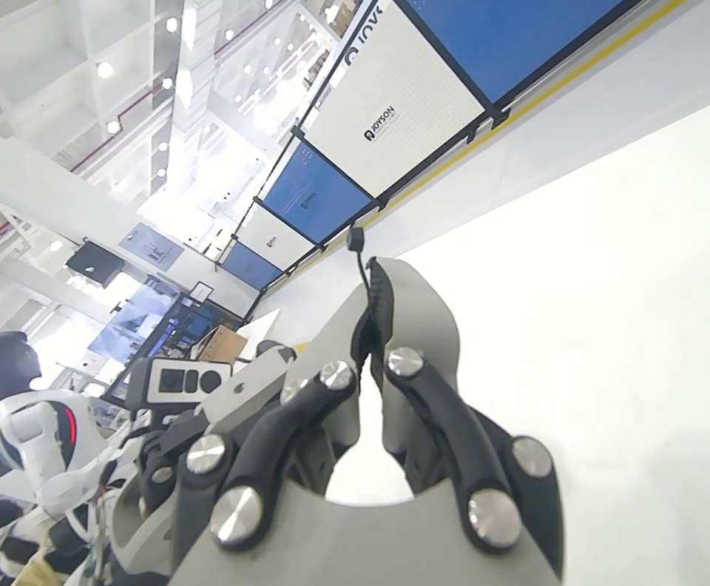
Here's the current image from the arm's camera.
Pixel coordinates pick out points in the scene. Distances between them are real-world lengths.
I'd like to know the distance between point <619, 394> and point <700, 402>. About 46 millimeters.
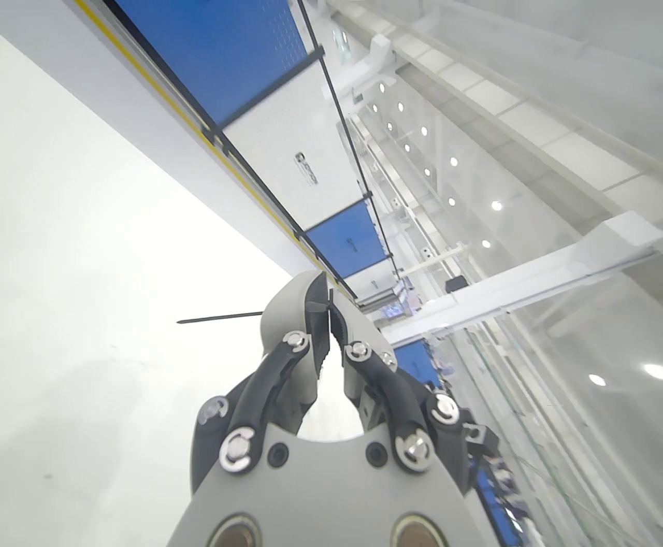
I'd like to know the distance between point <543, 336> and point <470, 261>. About 1468 millimeters.
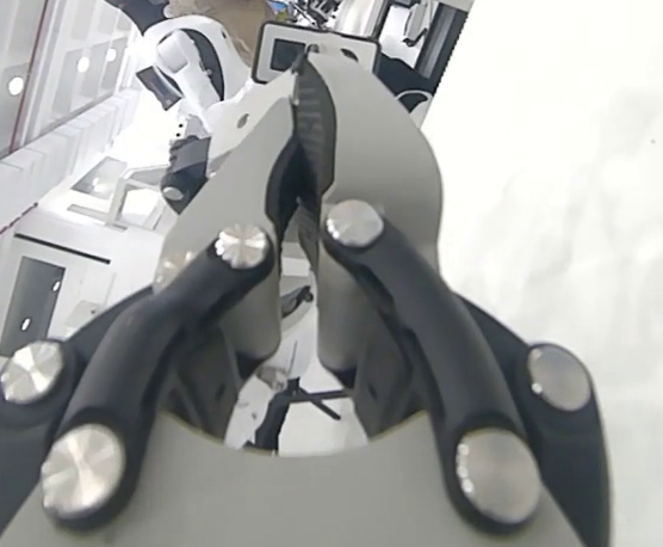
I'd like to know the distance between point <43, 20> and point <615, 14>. About 5358 millimeters.
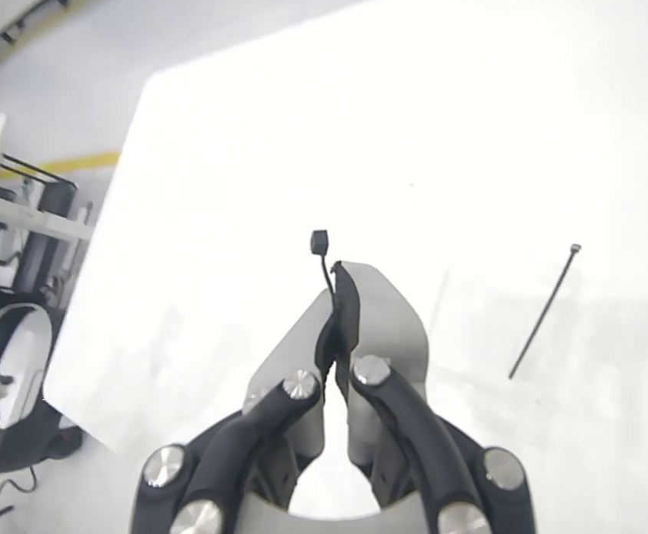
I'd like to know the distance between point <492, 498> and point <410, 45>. About 395 millimeters.
